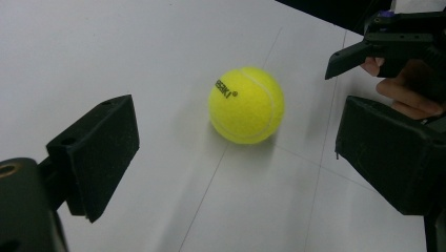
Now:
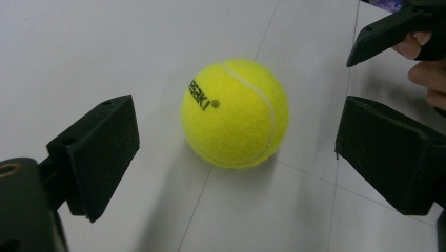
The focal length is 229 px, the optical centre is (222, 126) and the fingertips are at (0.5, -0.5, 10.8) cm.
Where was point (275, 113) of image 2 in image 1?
[274, 102]
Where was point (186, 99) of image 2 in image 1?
[214, 92]
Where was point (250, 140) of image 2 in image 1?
[257, 119]
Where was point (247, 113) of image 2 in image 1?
[256, 100]
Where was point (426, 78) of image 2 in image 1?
[388, 91]
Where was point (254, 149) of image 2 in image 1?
[259, 125]
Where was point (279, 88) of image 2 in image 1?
[277, 87]
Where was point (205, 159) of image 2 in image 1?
[224, 135]
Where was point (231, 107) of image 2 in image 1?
[245, 96]
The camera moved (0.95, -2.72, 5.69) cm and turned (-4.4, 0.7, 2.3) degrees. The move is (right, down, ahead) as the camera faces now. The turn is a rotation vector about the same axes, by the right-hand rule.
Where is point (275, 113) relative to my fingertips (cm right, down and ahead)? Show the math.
Match in image 1: (274, 102)
Lens distortion: small
Without the rotation = (274, 102) rotated by (4.4, -0.7, -2.3) degrees = (270, 82)
Disparity in y = 82 − 113 = -31 px
Pixels from centre = 82 − 126 = -44 px
Depth = (focal length × move down − pixels from centre × move ahead) / disparity = (229 × (-2.72) − (-44) × 5.69) / (-31) = (-622.88 − (-250.36)) / (-31) = -372.52 / (-31) = 12.0 cm
Right of the camera = (x − centre x) × depth / focal length = (275 − 222) × 12.0 / 229 = 2.8 cm
Down from the camera = (y − centre y) × depth / focal length = (113 − 126) × 12.0 / 229 = -0.7 cm
Offset = (right, down, depth) − fingertips = (2.8, -0.7, 12.0) − (0.5, -0.5, 10.8) = (2.3, -0.2, 1.2) cm
Would closing now pinch that exact spot? maybe
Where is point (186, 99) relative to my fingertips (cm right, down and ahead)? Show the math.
Match in image 1: (214, 92)
Lens distortion: small
Without the rotation = (214, 92) rotated by (4.4, -0.7, -2.3) degrees = (209, 74)
Disparity in y = 74 − 99 = -25 px
Pixels from centre = 74 − 126 = -52 px
Depth = (focal length × move down − pixels from centre × move ahead) / disparity = (229 × (-2.72) − (-52) × 5.69) / (-25) = (-622.88 − (-295.88)) / (-25) = -327 / (-25) = 13.1 cm
Right of the camera = (x − centre x) × depth / focal length = (186 − 222) × 13.1 / 229 = -2.1 cm
Down from the camera = (y − centre y) × depth / focal length = (99 − 126) × 13.1 / 229 = -1.5 cm
Offset = (right, down, depth) − fingertips = (-2.1, -1.5, 13.1) − (0.5, -0.5, 10.8) = (-2.6, -1.0, 2.3) cm
Would closing now pinch that exact spot? no
